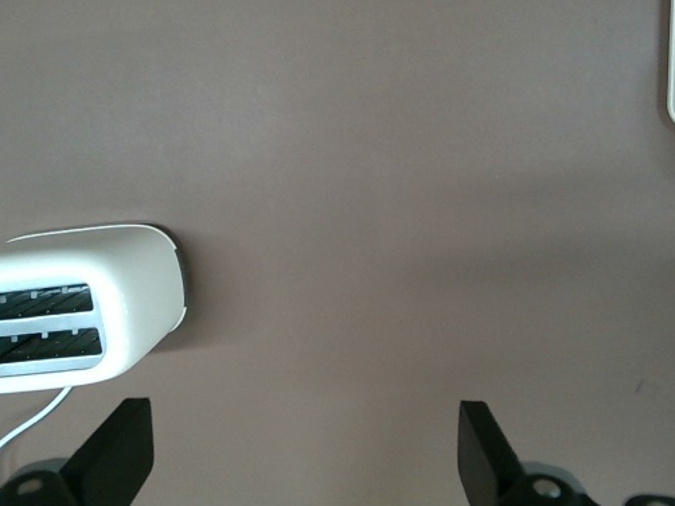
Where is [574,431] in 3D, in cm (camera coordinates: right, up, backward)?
(29.0, -21.8, -64.1)

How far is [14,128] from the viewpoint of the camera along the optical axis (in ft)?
1.936

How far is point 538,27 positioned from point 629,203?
224 millimetres

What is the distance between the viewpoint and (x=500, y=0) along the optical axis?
1.814 feet

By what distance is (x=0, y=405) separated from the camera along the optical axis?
0.653 m

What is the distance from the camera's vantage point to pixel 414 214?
0.598 m

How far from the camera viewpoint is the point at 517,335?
62.1cm

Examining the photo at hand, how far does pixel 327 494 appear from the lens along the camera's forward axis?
66.5 cm

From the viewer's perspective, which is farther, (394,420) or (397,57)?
(394,420)

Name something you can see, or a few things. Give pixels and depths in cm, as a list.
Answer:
- toaster (39,308): 50.2 cm

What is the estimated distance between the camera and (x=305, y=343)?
2.065 ft

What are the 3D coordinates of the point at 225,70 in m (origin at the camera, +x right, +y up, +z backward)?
(-0.125, 0.203, -0.573)

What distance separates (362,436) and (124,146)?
0.448m

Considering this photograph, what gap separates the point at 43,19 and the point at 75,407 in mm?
460

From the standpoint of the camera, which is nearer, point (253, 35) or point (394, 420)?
point (253, 35)

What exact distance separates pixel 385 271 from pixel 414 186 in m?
0.104

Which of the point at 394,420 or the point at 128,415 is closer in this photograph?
the point at 128,415

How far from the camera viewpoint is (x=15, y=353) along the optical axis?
52.0 cm
